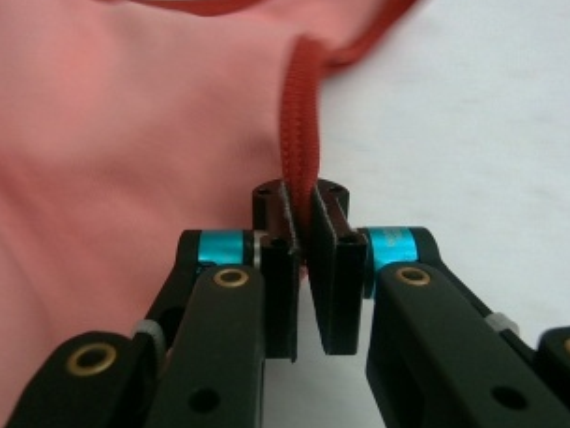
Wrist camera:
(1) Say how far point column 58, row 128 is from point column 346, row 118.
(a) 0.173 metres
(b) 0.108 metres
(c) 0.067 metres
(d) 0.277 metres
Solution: b
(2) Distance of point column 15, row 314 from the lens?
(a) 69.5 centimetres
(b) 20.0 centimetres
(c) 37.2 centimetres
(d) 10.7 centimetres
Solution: d
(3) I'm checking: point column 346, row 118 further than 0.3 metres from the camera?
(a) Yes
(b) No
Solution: b
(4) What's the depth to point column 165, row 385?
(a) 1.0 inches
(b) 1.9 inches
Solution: b
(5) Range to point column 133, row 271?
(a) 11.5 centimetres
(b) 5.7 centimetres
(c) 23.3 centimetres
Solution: a
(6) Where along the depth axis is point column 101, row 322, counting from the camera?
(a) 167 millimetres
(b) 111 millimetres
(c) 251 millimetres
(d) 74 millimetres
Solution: b
